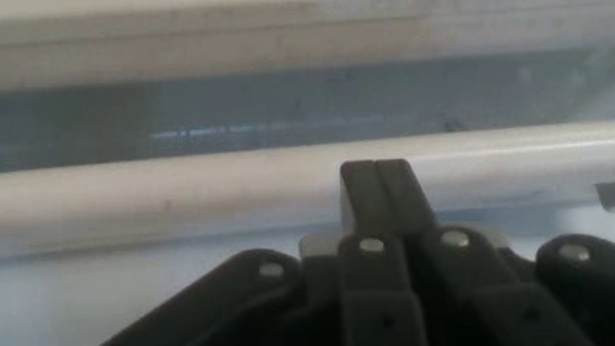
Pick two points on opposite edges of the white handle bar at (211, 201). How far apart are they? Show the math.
Actual span ≈ 2.4 cm
Endpoints: (207, 156), (214, 235)
Apparent span = √((214 − 207)² + (235 − 156)²) = 79 px
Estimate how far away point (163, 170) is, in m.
0.262
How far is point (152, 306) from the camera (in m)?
0.526
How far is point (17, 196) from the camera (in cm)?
25.5
